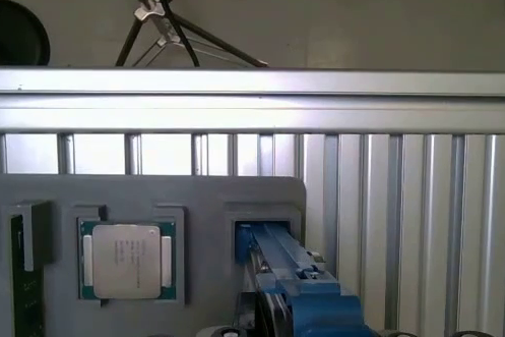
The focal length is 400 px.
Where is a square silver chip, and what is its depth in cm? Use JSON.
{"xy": [127, 271], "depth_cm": 22.5}
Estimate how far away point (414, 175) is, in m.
0.25
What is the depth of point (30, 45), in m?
1.00
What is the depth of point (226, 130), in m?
0.24
